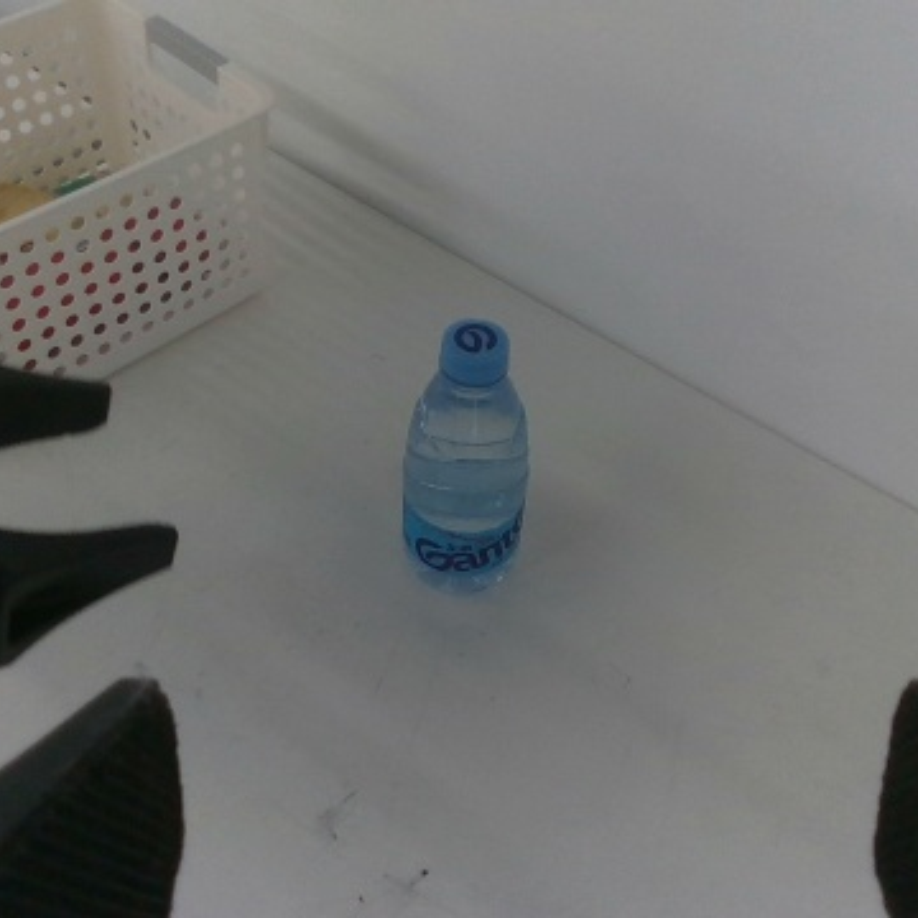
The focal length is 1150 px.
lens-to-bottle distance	560 millimetres.
